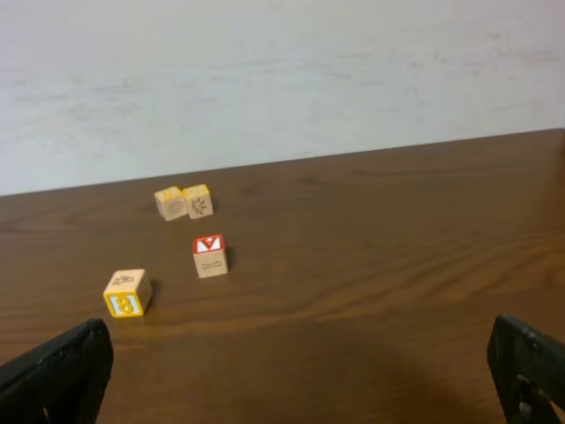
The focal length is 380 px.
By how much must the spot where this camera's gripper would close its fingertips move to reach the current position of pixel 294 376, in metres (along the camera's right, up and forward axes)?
(0.007, -0.087, 0.187)

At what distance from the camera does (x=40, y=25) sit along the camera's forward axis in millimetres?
495

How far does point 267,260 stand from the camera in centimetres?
40.4

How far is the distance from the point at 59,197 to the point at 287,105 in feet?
1.220

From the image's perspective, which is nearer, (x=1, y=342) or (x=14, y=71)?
(x=1, y=342)

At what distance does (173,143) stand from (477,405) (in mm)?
506

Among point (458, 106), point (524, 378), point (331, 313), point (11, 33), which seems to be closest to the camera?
point (524, 378)

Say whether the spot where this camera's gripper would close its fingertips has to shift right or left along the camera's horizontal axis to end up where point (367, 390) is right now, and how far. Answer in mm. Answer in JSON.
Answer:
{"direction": "right", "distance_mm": 58}

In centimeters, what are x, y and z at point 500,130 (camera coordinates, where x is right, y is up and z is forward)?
(36.9, 13.8, 63.1)

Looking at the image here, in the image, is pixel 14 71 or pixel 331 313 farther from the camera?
pixel 14 71

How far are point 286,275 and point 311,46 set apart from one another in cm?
33.7

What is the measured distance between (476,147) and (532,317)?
0.370 metres

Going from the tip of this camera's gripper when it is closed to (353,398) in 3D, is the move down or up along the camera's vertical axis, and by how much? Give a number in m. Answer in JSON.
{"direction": "down", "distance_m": 0.094}

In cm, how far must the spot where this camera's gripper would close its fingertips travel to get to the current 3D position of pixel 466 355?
24.3

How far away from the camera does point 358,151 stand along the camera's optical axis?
2.044 ft

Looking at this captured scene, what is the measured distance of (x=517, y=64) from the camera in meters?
0.579

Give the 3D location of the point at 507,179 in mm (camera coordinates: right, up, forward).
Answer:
(307, 44, 508)

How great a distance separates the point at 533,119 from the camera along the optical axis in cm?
62.9

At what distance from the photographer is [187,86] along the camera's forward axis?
548 mm

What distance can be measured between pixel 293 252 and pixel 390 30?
35.6 cm

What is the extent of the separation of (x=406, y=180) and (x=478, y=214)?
11.5cm

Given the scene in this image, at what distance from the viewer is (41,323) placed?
1.161ft

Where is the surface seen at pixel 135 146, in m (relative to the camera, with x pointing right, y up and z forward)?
(-0.222, 0.099, 0.584)

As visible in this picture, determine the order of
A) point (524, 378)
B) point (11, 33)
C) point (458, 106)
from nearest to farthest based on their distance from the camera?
1. point (524, 378)
2. point (11, 33)
3. point (458, 106)

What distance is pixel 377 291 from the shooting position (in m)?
0.349

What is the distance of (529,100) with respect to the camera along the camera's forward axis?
2.004 feet

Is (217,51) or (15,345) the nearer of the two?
(15,345)
